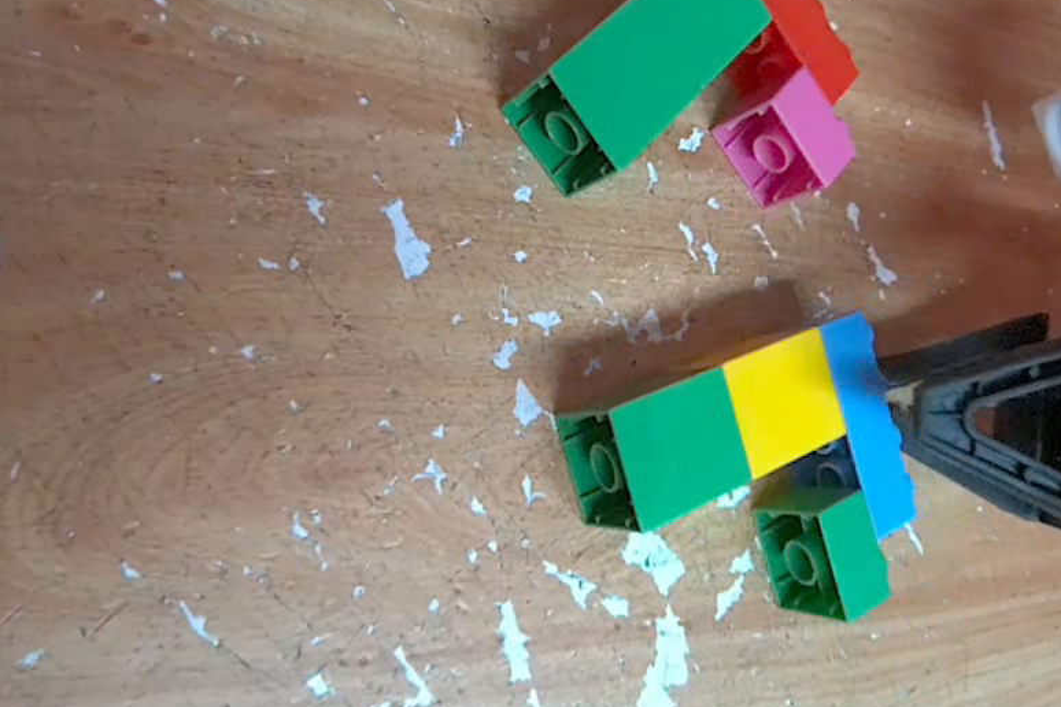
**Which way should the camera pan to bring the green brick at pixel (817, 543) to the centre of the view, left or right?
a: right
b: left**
a

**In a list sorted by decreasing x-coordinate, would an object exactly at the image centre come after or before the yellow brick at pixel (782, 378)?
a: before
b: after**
b

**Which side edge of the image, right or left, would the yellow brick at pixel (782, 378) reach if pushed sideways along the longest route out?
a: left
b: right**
a

